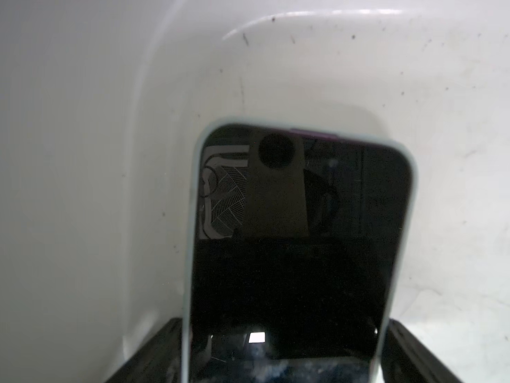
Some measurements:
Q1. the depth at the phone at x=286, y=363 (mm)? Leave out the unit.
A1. 82

